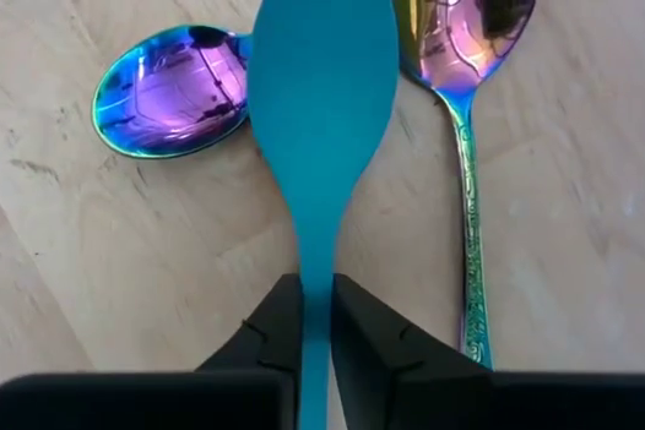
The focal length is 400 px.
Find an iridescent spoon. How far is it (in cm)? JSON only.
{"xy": [178, 67], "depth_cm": 7.8}
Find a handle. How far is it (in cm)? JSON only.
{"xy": [475, 326], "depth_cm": 9.4}
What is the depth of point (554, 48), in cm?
8.3
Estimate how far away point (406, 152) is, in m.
0.084
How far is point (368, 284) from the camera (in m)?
0.094
